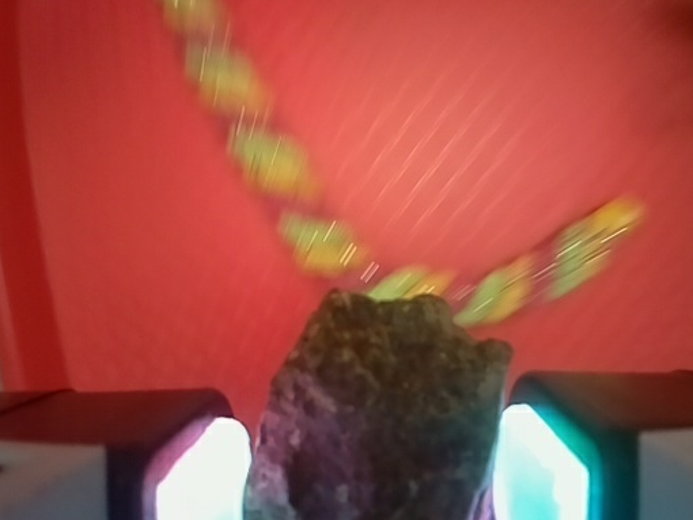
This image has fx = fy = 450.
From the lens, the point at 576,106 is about 154 mm away.
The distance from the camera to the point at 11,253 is 158 mm.
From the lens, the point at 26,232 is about 162 mm away.
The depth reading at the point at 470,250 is 160 mm.
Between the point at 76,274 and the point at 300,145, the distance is 98 mm.
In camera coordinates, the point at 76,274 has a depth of 168 mm.
